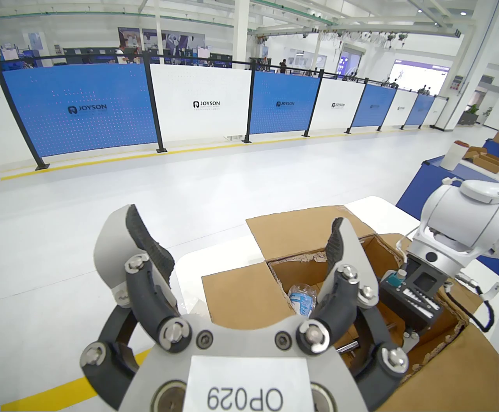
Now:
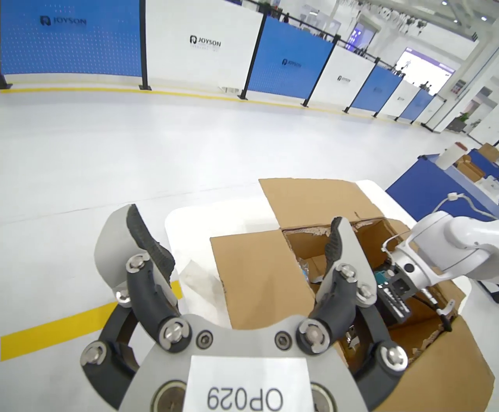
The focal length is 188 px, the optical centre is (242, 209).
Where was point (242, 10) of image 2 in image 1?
[233, 71]
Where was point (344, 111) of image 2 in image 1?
[346, 132]
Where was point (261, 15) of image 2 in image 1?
[249, 71]
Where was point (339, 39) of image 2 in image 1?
[324, 72]
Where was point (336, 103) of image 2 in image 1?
[336, 127]
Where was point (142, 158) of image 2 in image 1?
[162, 211]
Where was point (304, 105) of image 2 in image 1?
[305, 136]
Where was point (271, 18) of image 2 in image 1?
[260, 72]
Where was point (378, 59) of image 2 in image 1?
[367, 79]
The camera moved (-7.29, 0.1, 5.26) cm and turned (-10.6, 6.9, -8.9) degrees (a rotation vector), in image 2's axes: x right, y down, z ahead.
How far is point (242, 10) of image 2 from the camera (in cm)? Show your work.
Match in image 1: (233, 71)
Lens distortion: too large to triangulate
Depth: about 203.1 cm
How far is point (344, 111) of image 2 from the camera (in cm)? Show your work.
Match in image 1: (346, 132)
Lens distortion: small
With the camera's turn undone = (346, 132) rotated by (10.6, -6.9, 8.9) degrees = (339, 111)
Disparity in x = 339 - 344 = -5 px, too small to triangulate
Depth: about 402.6 cm
